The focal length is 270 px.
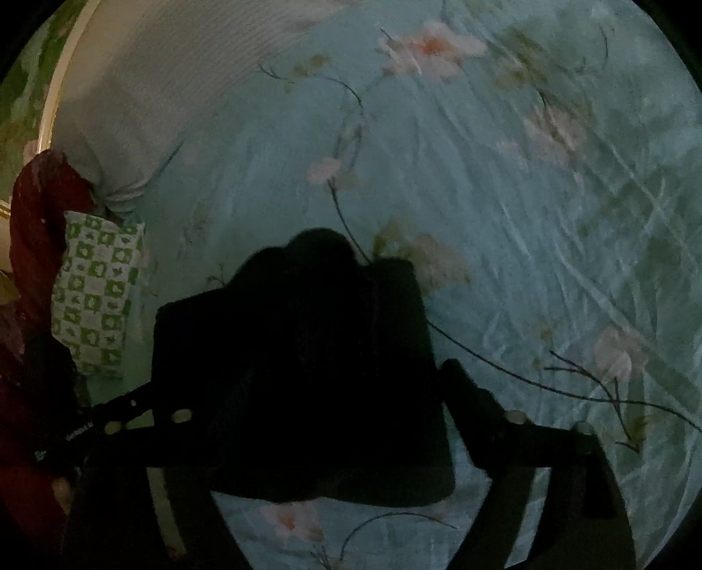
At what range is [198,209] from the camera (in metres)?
0.30

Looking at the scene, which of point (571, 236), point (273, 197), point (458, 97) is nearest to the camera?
point (571, 236)

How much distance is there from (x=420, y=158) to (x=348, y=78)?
0.14m

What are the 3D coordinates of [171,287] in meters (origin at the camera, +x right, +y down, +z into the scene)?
(-0.236, -0.002, 0.304)

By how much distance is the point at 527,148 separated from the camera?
12.2 centimetres

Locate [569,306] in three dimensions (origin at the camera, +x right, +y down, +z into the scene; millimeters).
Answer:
(105, 9, 97)

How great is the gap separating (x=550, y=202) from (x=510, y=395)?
10.3 cm

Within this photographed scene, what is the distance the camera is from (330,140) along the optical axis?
0.20m

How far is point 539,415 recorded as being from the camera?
0.09 meters

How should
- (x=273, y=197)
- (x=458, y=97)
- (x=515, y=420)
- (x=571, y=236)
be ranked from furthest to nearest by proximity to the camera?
(x=273, y=197)
(x=458, y=97)
(x=571, y=236)
(x=515, y=420)

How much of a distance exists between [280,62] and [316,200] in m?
0.22

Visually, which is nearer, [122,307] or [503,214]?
[503,214]

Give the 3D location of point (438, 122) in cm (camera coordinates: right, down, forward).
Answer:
(6.3, -11.8, 15.7)

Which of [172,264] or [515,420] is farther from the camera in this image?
[172,264]

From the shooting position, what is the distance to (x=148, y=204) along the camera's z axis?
1.405 feet

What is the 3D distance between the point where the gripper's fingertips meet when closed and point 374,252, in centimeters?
6.7

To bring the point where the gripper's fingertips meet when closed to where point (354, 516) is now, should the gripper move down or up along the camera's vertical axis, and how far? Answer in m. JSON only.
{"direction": "down", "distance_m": 0.102}

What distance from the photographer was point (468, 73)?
0.15 meters

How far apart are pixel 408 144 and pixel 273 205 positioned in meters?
0.12

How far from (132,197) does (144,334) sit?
36.7 cm

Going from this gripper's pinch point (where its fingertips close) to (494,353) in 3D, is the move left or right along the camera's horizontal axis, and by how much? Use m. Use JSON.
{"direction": "right", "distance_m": 0.068}

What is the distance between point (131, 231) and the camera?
1.398 feet

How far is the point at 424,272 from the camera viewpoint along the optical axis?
14.0 cm

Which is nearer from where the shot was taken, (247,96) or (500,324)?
(500,324)

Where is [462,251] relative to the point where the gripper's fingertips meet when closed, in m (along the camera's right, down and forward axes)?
(0.058, -0.056, 0.003)

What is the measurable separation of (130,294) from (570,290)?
630 millimetres

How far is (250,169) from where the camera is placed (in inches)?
10.00
